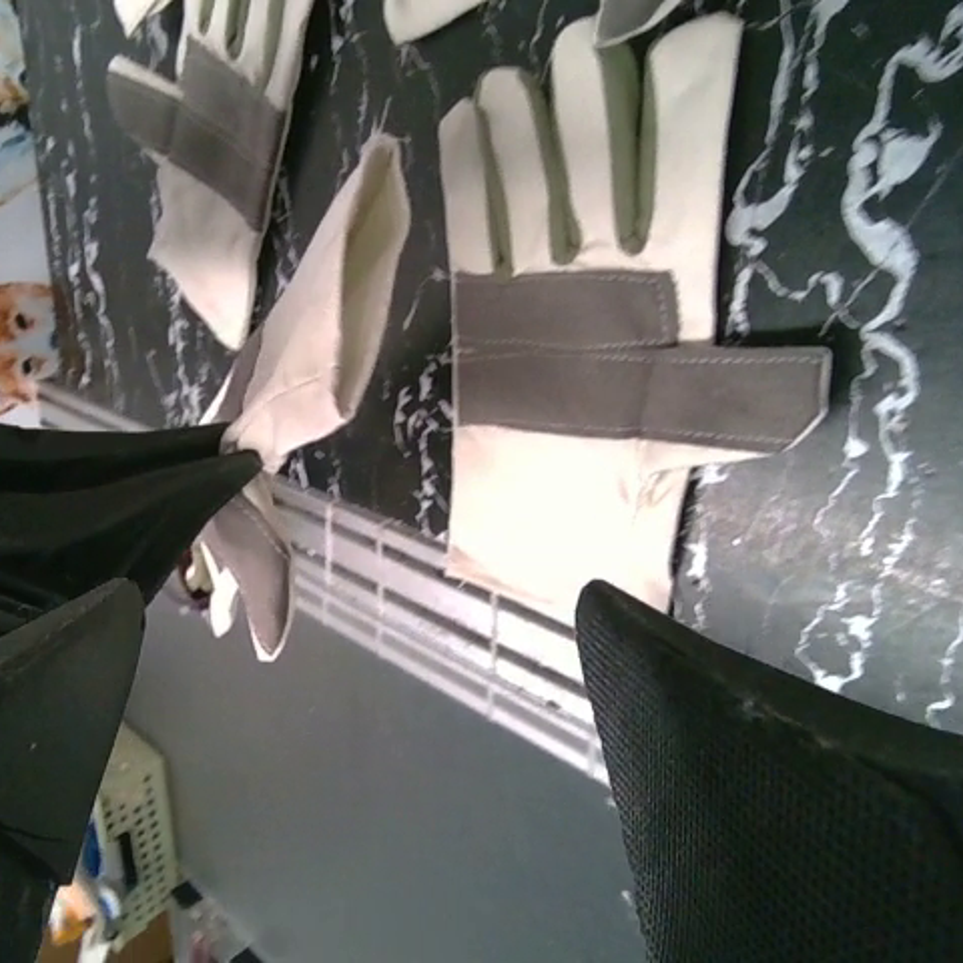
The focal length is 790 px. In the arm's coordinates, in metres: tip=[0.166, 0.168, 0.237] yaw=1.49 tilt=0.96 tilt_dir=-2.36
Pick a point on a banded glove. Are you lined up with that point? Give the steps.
Banded glove: pixel (596, 386)
Going straight down, the gripper lands at: (782, 434)
Gap right in the picture ~ -0.084 m
Gap up in the picture ~ 0.004 m
Picture right, in the arm's axes = (cos(yaw), sin(yaw)) = (cos(1.49), sin(1.49)) = (0.081, 0.997)
Picture up, in the arm's axes = (-sin(yaw), cos(yaw)) = (-0.997, 0.081)
Move = gap right * picture right + gap up * picture up = -0.084 * (0.081, 0.997) + 0.004 * (-0.997, 0.081) = (-0.011, -0.083) m
New position = tip + move = (0.166, 0.168) + (-0.011, -0.083) = (0.155, 0.085) m
Distance to move = sqrt((-0.011)**2 + (-0.083)**2) = 0.084 m
Lined up (within 0.02 m)? 0.084 >= 0.02, so no
